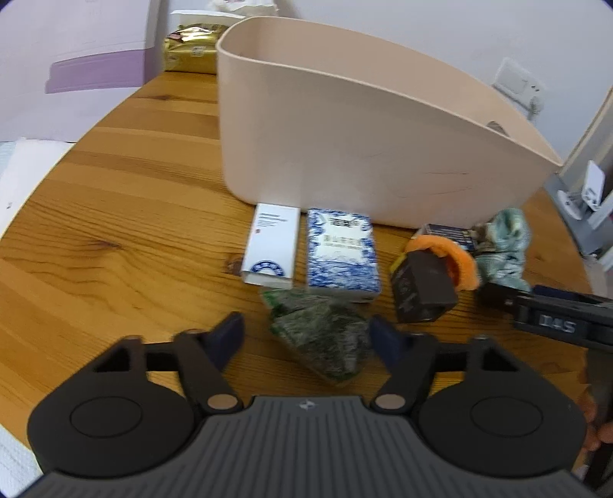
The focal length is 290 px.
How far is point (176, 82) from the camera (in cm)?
34.4
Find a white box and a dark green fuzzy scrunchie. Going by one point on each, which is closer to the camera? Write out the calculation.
White box: pixel (273, 245), depth: about 18.6 cm
Dark green fuzzy scrunchie: pixel (322, 333), depth: about 14.3 cm
Compare the depths: 14.3 < 18.6
Closer: dark green fuzzy scrunchie
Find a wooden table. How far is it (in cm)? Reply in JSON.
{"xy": [114, 238], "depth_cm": 17.9}
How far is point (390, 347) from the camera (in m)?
0.113
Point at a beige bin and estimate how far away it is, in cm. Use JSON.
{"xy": [345, 145], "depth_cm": 15.9}
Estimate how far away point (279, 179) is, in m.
0.186
